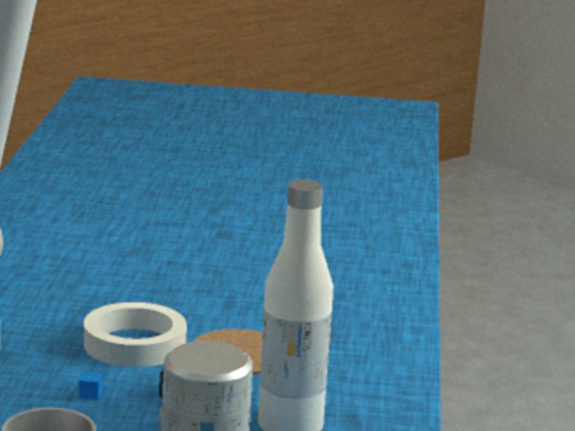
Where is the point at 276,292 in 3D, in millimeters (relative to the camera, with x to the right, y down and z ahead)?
(-10, 67, 1352)

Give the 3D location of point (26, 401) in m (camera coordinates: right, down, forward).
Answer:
(-0.242, 0.173, 1.429)

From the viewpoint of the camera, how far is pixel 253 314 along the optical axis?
64.77 inches

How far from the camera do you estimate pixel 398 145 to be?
2226 mm

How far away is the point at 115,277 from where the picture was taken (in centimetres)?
171.8

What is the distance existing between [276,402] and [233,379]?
0.436ft

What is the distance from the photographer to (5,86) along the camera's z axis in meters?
1.38

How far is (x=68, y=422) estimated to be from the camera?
4.064ft

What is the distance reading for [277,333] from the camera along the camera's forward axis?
4.471ft

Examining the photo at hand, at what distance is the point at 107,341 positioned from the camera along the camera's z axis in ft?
4.94

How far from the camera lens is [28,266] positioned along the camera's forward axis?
1.73m

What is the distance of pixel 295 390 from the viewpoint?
1376mm

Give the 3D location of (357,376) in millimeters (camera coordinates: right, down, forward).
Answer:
(68, 158, 1518)
